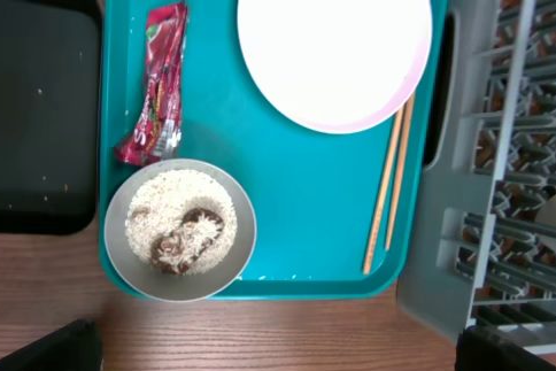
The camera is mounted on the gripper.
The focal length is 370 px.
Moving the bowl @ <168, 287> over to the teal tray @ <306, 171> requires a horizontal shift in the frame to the right.
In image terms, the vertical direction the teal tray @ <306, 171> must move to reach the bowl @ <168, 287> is down.
